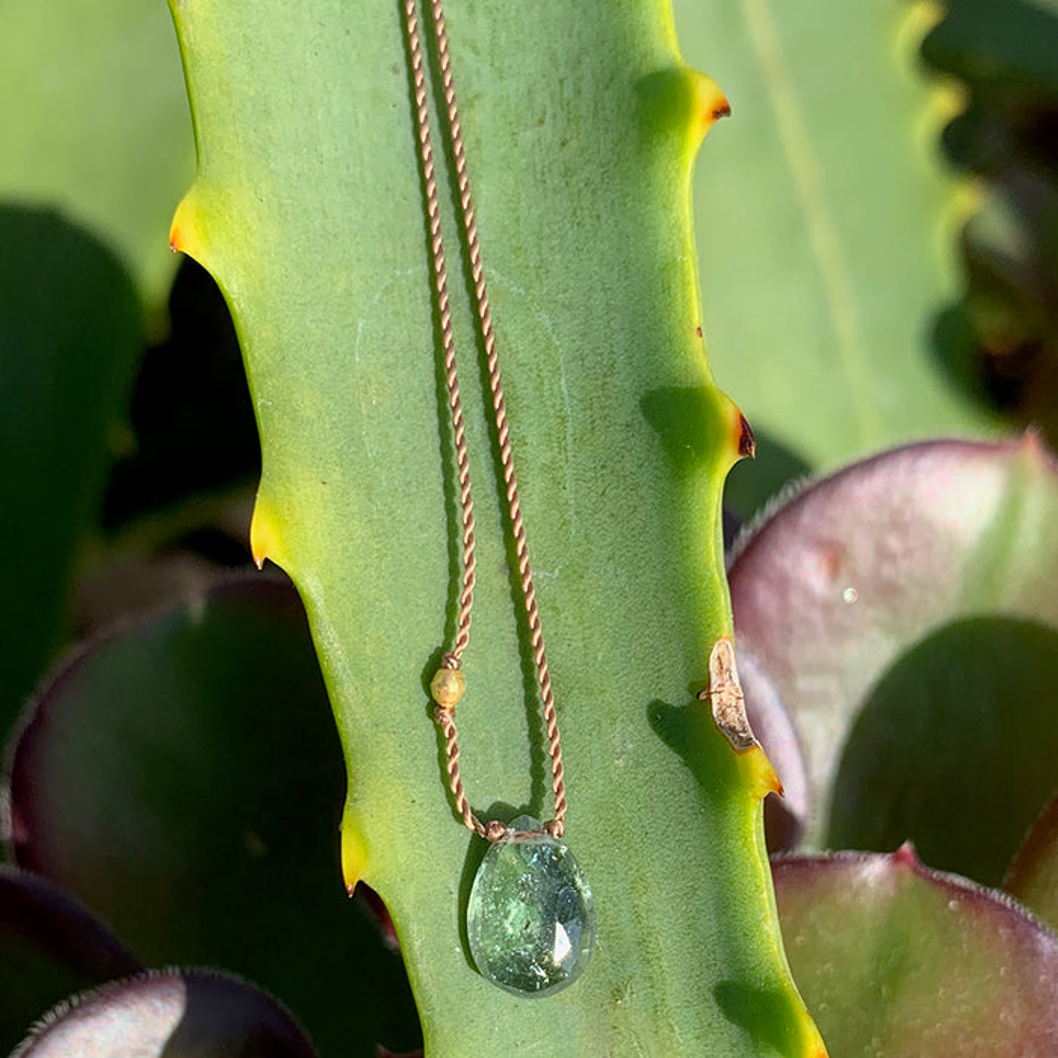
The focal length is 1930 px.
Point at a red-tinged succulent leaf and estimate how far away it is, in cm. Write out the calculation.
Pixel: (170, 1022)
Endpoints: (24, 1040), (293, 1019)
Size in pixels = √((293 − 24)² + (1040 − 1019)²) = 270 px
Real size ≈ 1.9 cm
Distance from the camera = focal length × real size / size in pixels = 1930 × 1.9 / 270 = 13.6 cm
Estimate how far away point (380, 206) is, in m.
0.137
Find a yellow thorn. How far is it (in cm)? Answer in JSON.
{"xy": [352, 854], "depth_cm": 12.7}
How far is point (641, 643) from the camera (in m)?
0.133
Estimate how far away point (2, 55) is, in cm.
17.2
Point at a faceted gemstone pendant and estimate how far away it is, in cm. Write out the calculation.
Pixel: (531, 915)
Endpoints: (525, 816), (534, 995)
Size in pixels = √((534 − 525)² + (995 − 816)²) = 179 px
Real size ≈ 1.3 cm
Distance from the camera = focal length × real size / size in pixels = 1930 × 1.3 / 179 = 14.0 cm
